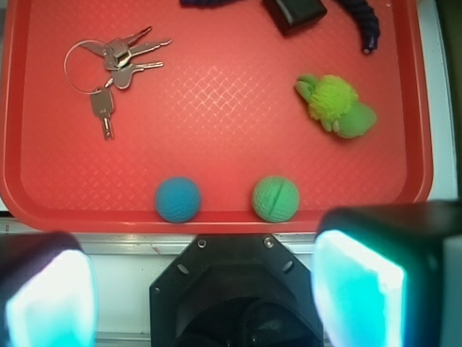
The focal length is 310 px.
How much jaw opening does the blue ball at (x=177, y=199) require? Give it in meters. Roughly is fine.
0.04 m
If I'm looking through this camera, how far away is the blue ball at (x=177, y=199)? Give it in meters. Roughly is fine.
0.26 m
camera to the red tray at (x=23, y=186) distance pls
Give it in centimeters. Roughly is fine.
29 cm
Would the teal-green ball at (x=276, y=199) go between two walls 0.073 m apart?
yes
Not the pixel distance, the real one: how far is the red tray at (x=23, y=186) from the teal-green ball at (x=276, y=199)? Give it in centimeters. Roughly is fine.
24 cm
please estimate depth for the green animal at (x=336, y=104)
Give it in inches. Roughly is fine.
11 in
